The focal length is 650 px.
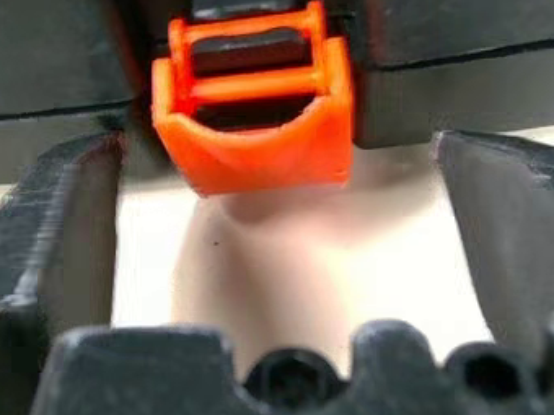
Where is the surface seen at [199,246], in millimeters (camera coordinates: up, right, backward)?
(-7, -15, -124)

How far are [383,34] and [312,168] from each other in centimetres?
2.4

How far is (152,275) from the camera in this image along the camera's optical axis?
0.400 feet

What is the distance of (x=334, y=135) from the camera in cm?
9.6

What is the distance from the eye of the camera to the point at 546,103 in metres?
0.111

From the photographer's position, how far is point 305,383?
6.4cm

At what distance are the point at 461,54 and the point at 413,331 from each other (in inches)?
1.95

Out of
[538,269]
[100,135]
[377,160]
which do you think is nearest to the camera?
[538,269]

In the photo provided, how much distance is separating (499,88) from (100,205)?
6.5 centimetres

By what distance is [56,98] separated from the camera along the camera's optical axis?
98mm

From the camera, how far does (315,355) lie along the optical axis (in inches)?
2.71

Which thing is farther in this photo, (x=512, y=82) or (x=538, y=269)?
(x=512, y=82)

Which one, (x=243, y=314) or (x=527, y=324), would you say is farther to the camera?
(x=243, y=314)

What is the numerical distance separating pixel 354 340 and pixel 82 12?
0.057m

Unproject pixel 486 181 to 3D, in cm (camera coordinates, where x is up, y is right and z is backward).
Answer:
(0.4, 3.0, -9.5)

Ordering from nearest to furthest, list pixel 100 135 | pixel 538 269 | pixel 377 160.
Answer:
pixel 538 269
pixel 100 135
pixel 377 160

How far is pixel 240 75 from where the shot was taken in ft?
0.312

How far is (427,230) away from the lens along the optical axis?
0.400 ft

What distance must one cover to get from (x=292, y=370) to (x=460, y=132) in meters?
0.058

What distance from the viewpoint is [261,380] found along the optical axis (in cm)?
6.4

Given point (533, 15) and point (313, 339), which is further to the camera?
point (313, 339)

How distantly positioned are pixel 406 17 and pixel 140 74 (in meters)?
0.040

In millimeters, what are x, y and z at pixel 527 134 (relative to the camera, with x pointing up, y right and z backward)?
(14, 47, -124)
